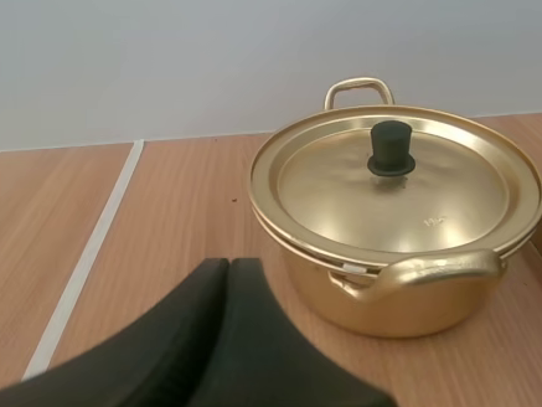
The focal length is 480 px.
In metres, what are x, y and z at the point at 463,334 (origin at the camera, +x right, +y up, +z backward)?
(0.110, -0.075, -0.277)

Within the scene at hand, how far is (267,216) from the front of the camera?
10.37 inches

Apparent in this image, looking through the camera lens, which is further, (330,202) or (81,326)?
(81,326)

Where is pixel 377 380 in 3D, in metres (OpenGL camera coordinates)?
(0.056, -0.093, -0.260)

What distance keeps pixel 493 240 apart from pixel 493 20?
11.40 inches

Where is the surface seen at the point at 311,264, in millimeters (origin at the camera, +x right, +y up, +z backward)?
(21, -30, -244)

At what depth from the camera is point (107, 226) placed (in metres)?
0.392

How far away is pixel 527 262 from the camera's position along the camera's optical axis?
0.316 metres

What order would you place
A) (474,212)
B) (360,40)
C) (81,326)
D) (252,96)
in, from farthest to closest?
(252,96)
(360,40)
(81,326)
(474,212)

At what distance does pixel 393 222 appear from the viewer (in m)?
0.249

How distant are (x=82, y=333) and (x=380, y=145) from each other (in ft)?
0.696

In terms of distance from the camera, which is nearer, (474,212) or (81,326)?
(474,212)

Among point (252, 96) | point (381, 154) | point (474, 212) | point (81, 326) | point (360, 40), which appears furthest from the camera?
point (252, 96)

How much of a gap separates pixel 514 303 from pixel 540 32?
0.286 metres

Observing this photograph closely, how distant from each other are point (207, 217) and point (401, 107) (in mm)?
172

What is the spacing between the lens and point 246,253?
351 millimetres

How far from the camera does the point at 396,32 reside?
1.432ft

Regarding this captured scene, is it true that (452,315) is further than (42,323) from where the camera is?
No

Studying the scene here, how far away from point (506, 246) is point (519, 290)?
0.300ft

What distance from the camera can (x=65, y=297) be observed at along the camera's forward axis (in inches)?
13.01

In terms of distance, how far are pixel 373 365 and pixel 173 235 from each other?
0.181 m

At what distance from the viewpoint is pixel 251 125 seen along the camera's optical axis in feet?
1.625

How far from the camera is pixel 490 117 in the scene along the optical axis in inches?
19.04
